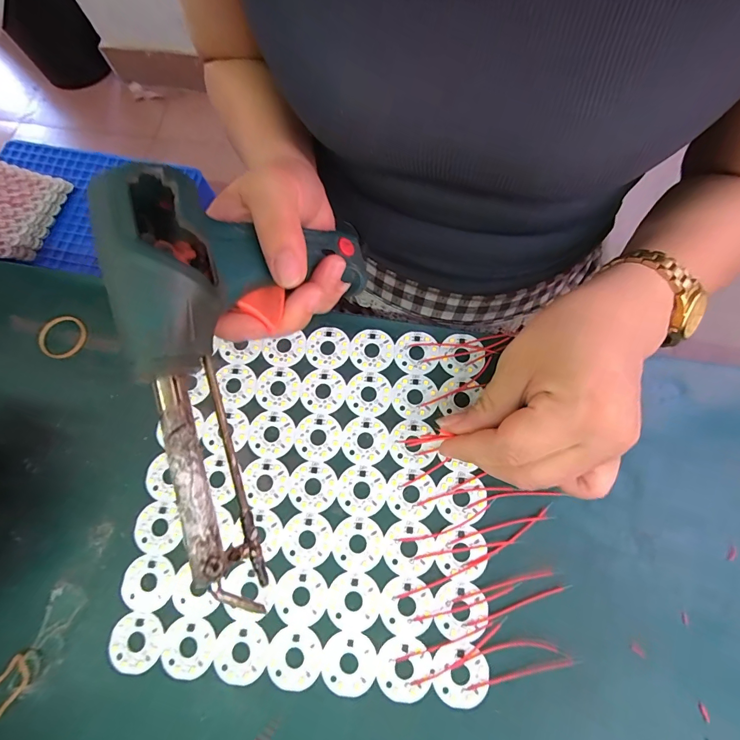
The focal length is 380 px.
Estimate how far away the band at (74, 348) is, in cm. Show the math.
Endpoints: (37, 337), (88, 337)
Actual size ≈ 3.7 cm
Size in the image = 88 - 37 = 51 px
Distance = focal length × actual size / size in the image = 380 × 3.7 / 51 = 27.6 cm
